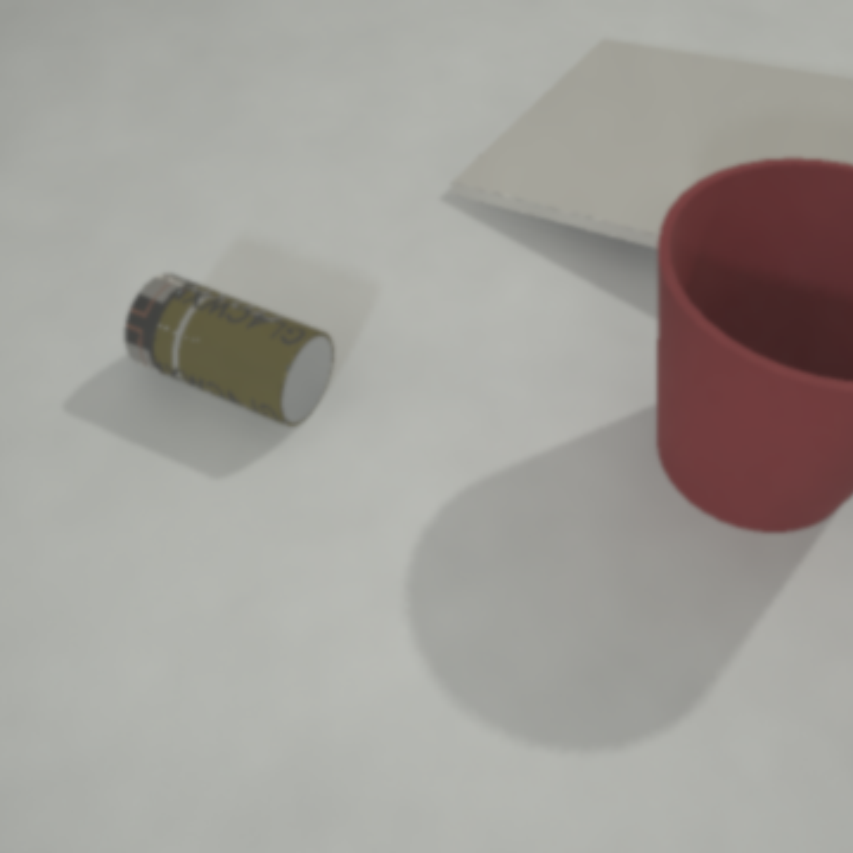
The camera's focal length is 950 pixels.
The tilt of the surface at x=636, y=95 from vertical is 81°.
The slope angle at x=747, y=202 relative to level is 80°.
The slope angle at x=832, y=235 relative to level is 80°.
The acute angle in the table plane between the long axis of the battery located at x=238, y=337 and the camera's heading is 61°.
